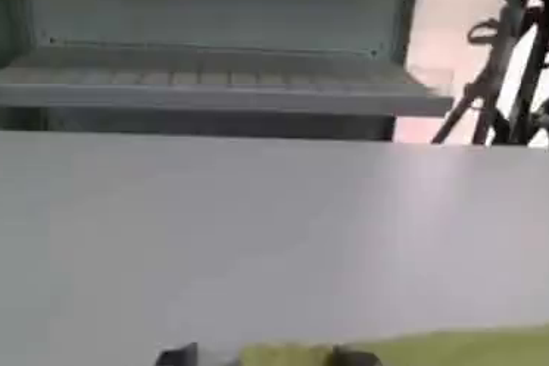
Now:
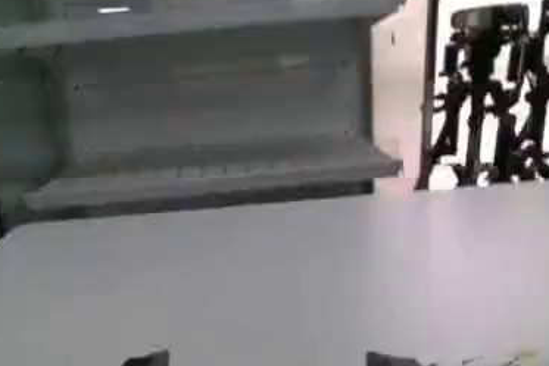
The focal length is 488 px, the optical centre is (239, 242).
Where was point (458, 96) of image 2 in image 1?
[521, 25]
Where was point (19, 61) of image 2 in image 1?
out of view
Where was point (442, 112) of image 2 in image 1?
[486, 44]
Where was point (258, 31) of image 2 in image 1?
out of view
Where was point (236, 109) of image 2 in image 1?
[245, 6]
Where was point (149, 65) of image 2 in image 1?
out of view
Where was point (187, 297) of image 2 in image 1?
[226, 313]
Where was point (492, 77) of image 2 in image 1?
out of view
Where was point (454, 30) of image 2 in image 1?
out of view
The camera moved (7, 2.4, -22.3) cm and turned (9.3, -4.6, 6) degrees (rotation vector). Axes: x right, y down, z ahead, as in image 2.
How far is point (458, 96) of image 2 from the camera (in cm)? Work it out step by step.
Same point in image 1: (521, 25)
Lens distortion: small
Without the rotation = (521, 25) rotated by (-9.3, 4.6, -6) degrees = (536, 77)
Parallax in x = 536 − 458 = 78 px
Pixels from centre = 536 − 239 = 297 px
Depth = (focal length × move right − pixels from centre × move ahead) ÷ parallax = (488 × 7 − 297 × (-22.3)) ÷ 78 = (3416 − (-6623.1)) ÷ 78 = 10039.1 ÷ 78 = 128.7 cm
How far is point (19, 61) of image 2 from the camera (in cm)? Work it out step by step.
Same point in image 1: out of view, so can't triangulate
Depth ≈ 121.1 cm
